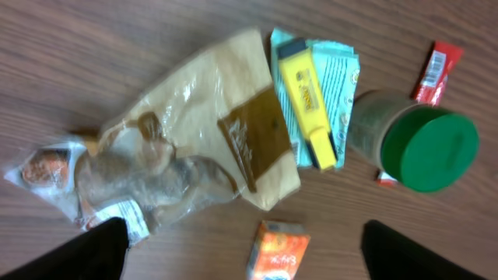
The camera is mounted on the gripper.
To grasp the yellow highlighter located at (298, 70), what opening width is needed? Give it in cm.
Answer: 2.5
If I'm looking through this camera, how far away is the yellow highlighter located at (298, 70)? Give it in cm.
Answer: 18.9
